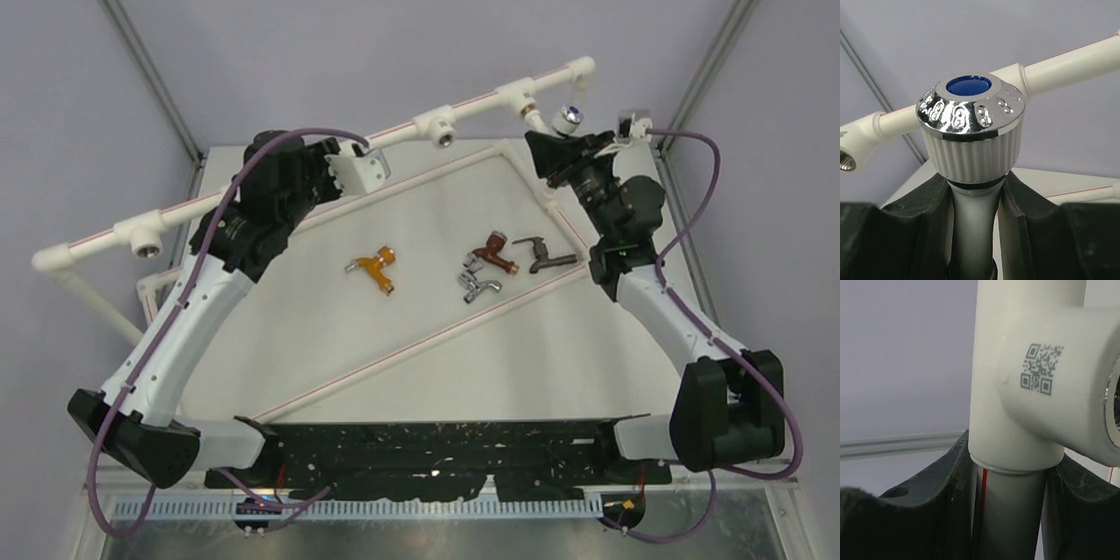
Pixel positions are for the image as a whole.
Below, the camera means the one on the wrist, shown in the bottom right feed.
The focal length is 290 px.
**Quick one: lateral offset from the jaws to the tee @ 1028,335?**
0.3 in to the right

